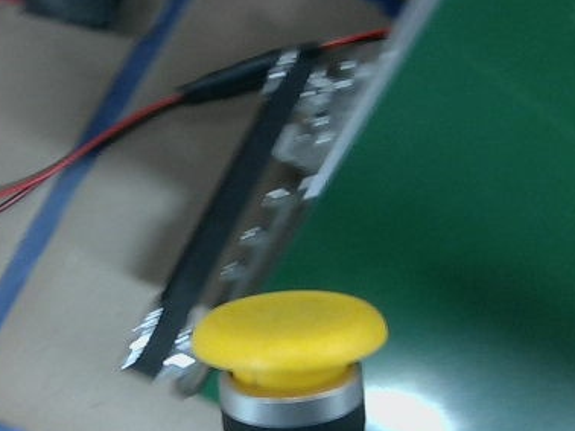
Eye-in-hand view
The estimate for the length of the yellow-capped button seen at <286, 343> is 4.0 cm.
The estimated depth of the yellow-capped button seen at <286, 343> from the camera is 14.1 cm.
